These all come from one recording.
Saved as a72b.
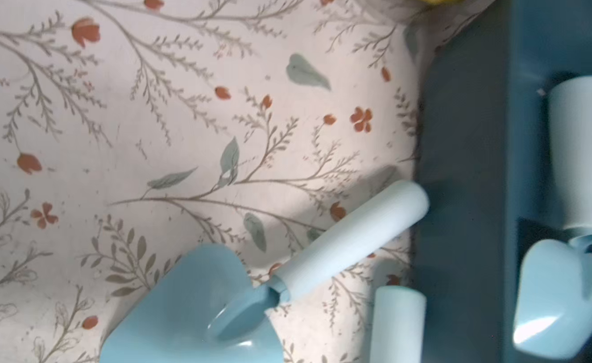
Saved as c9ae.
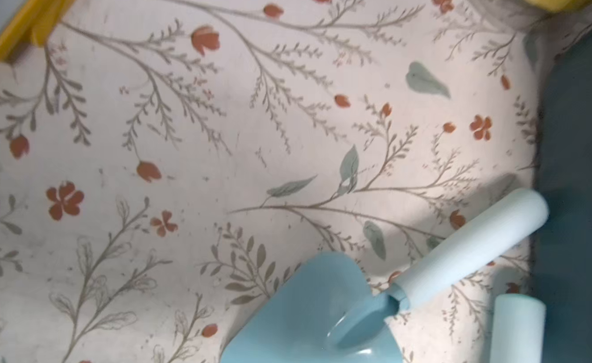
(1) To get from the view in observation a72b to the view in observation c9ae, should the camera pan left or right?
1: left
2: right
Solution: 1
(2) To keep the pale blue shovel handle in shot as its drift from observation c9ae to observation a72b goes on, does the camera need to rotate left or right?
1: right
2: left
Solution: 2
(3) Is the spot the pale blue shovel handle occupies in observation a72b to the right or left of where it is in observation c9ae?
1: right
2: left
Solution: 2
